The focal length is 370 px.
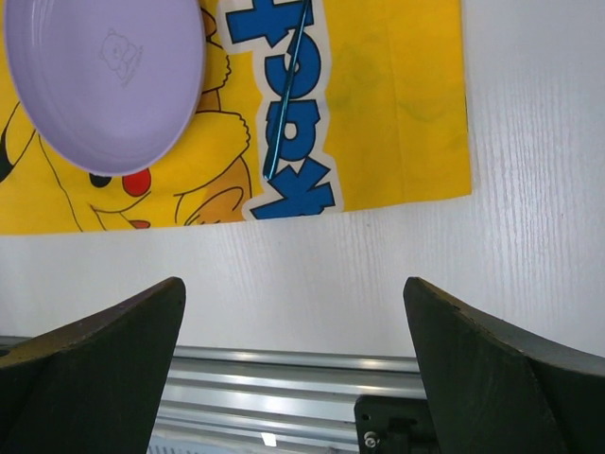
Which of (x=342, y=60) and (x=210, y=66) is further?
(x=210, y=66)

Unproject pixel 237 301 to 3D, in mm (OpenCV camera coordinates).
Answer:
(-60, 66, 344)

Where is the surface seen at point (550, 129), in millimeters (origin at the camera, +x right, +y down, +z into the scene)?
(157, -64, 232)

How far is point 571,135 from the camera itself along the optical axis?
0.229 meters

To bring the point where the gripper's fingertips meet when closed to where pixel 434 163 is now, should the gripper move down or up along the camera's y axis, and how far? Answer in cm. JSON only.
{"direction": "up", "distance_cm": 6.7}

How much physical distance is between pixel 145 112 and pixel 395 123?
0.211 meters

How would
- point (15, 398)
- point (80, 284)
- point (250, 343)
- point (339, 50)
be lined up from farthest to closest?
point (80, 284) > point (250, 343) > point (339, 50) > point (15, 398)

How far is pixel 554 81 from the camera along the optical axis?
0.225m

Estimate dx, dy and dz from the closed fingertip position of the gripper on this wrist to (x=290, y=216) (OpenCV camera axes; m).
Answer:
(-0.006, -0.032, 0.154)

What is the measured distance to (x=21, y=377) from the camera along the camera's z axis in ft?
0.201

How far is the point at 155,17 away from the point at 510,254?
32.5 centimetres

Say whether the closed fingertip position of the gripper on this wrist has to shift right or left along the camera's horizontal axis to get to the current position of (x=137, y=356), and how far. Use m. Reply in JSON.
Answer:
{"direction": "left", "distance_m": 0.043}

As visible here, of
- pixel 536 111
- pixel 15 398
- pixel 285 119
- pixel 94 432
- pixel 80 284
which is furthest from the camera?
pixel 80 284

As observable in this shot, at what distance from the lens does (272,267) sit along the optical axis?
0.322 m

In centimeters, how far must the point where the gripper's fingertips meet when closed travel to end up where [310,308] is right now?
17.9

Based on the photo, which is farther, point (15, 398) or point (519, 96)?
point (519, 96)

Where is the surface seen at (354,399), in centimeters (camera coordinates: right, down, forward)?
(4.6, 15.2, 33.0)

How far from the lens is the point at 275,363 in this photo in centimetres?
35.0

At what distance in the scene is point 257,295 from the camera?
33.5 cm

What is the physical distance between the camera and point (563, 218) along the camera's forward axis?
0.794 ft

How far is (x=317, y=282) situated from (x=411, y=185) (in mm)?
111

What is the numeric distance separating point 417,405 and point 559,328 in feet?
0.407

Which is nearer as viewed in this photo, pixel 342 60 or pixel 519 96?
pixel 519 96

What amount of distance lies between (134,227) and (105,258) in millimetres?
59

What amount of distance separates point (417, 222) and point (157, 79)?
9.43 inches

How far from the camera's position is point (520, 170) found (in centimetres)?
24.3

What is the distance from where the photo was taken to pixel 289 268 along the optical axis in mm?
317
